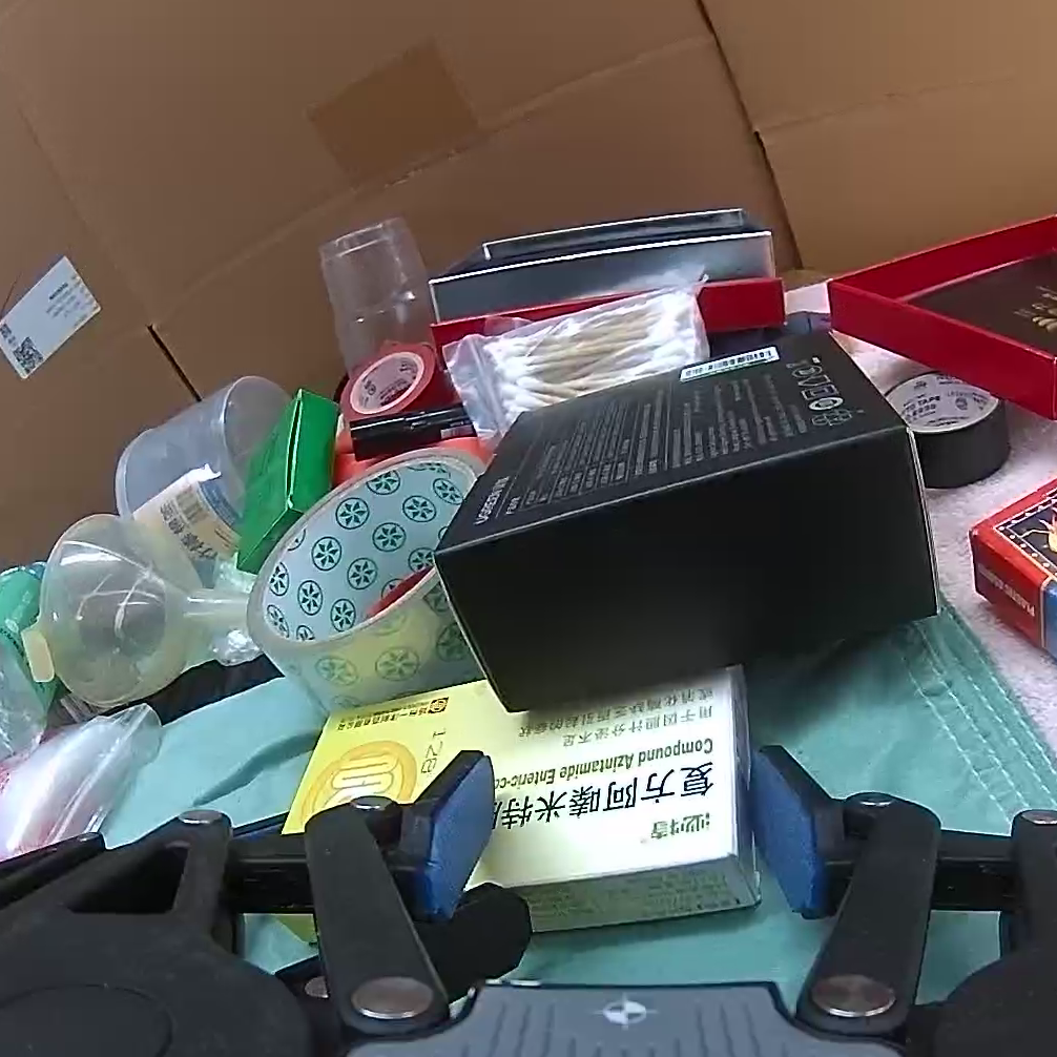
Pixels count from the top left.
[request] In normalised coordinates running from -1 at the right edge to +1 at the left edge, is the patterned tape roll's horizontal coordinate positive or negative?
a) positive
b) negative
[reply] a)
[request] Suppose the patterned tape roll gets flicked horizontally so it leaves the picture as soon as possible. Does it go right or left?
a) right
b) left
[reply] b)
